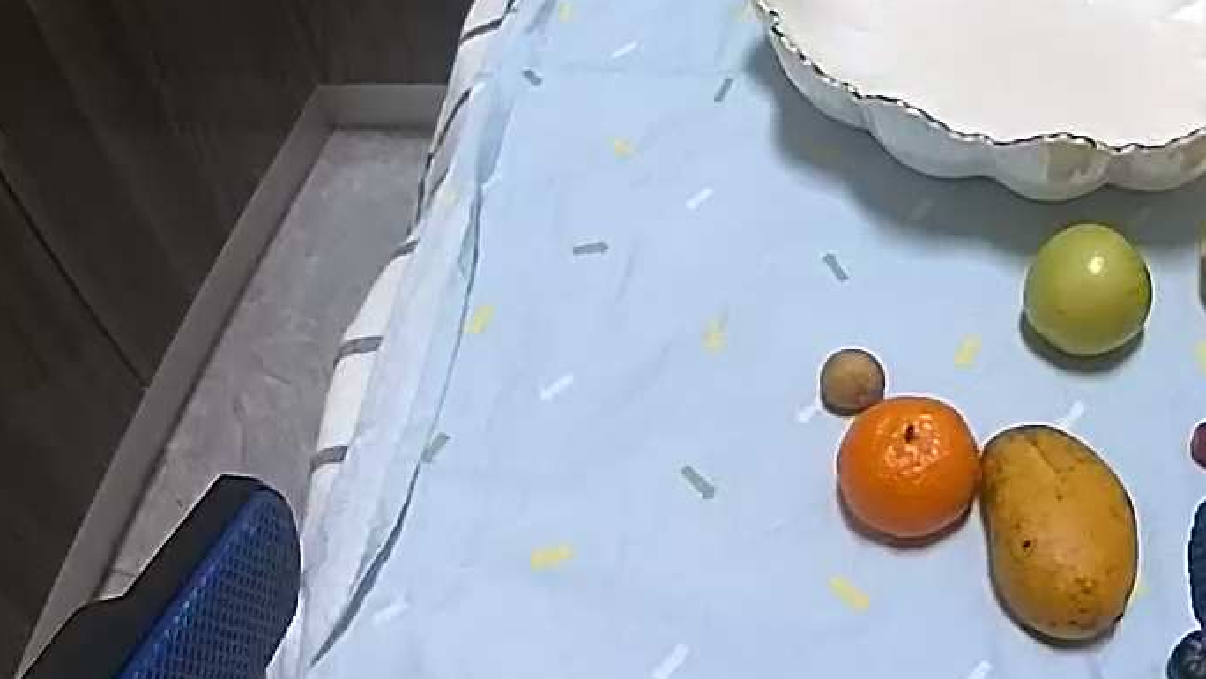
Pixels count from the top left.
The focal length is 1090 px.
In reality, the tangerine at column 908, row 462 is 46 millimeters wide.
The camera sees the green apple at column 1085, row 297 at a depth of 377 millimeters.
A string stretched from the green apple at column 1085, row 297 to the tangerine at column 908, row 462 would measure 94 millimeters.
